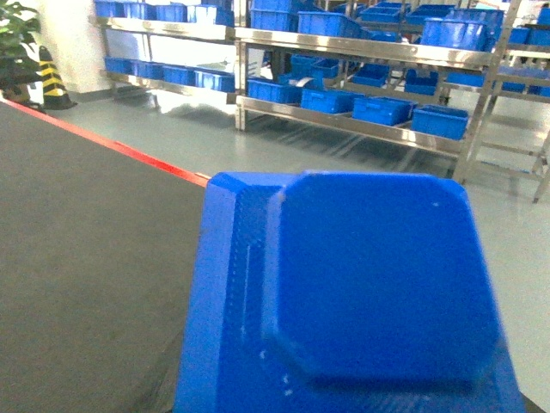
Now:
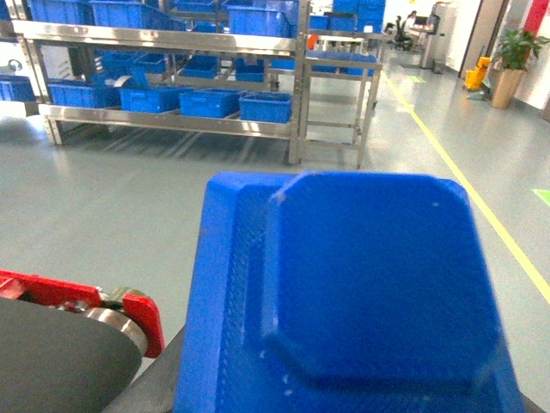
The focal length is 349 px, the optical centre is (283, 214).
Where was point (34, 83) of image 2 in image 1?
[237, 78]
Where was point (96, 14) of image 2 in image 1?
[301, 22]
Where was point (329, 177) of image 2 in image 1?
on the gripper
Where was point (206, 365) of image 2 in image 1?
on the gripper
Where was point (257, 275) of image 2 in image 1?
on the gripper
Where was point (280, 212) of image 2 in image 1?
moved
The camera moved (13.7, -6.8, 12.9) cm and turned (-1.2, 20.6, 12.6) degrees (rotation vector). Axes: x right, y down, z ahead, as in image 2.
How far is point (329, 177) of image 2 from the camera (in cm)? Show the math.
In image 1: it moves with the camera, so can't triangulate
Estimated depth ≈ 6.3 cm
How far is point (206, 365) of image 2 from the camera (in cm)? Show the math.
In image 1: it moves with the camera, so can't triangulate
Estimated depth ≈ 6.1 cm
